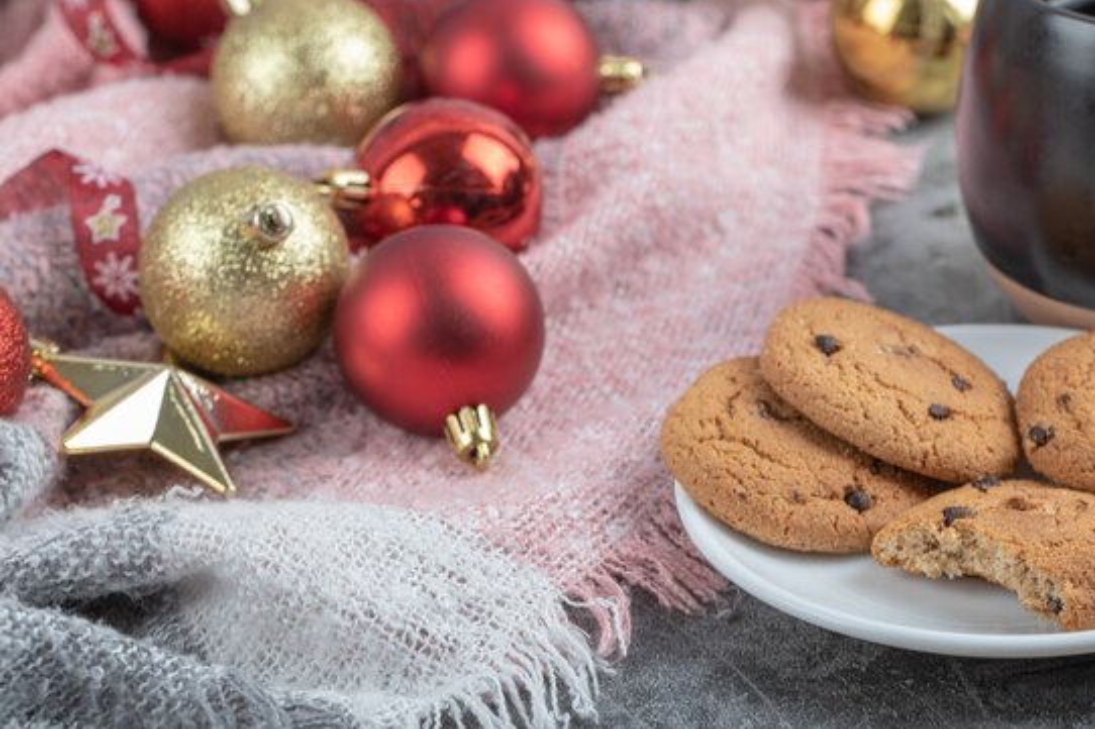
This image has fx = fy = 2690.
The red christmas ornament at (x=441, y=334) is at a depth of 0.713 metres.
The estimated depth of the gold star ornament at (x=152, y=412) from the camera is 0.699 metres.
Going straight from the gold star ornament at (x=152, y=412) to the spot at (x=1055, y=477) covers 0.232 metres.
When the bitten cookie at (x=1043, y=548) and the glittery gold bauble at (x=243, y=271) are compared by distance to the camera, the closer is the bitten cookie.
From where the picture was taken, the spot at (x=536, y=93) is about 0.839 metres away.
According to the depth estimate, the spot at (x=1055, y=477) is 0.654 metres from the camera.
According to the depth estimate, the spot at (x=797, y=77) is 0.911 metres from the camera.
